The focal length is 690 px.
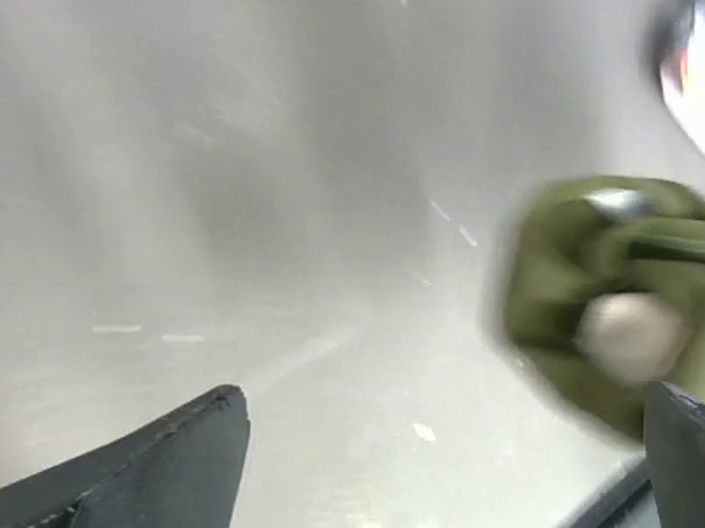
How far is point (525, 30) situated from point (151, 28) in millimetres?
160

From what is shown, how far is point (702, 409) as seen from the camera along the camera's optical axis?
0.115 metres

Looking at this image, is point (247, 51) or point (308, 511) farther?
point (308, 511)

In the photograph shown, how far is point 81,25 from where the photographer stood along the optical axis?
0.208 meters

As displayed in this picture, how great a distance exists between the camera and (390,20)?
26.1 centimetres

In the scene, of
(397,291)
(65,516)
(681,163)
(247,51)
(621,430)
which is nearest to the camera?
(65,516)

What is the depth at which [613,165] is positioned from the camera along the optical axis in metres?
0.345

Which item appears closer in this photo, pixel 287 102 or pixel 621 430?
pixel 621 430

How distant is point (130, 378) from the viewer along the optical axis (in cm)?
23.1

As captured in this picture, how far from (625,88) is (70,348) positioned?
28.0cm

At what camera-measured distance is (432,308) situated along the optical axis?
296 millimetres

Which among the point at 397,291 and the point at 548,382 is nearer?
the point at 548,382

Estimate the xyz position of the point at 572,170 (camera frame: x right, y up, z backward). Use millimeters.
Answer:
(108, 46, -329)

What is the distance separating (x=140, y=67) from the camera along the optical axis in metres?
0.218

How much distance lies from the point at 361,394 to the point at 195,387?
7.1 cm

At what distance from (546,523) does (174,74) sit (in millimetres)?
301

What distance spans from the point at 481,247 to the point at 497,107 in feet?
0.201

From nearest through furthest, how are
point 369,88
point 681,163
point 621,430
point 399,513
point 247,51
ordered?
point 621,430, point 247,51, point 369,88, point 399,513, point 681,163

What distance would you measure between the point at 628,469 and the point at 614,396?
281 millimetres

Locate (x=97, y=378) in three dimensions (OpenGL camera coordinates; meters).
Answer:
(-0.080, -0.037, -0.225)

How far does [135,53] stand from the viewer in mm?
216

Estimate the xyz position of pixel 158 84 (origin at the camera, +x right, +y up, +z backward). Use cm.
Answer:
(-5.9, 5.4, -22.2)

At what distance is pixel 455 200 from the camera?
292mm
